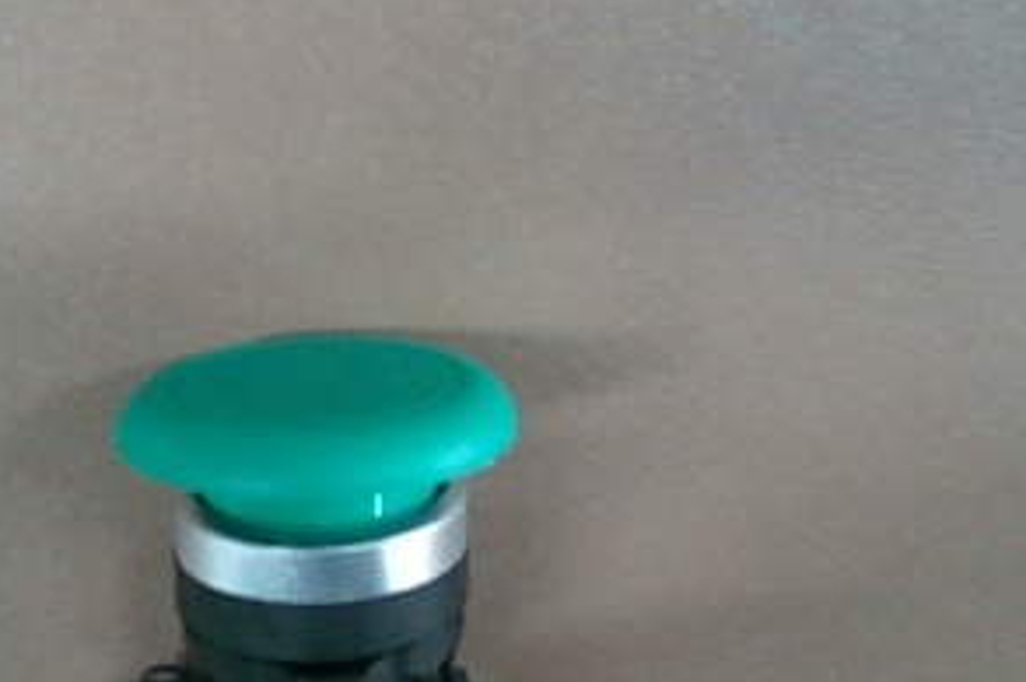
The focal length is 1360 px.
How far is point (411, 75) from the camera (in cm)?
14.6
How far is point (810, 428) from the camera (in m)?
0.153
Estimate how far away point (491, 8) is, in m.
0.145
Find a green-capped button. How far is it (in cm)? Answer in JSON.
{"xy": [306, 435], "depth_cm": 12.5}
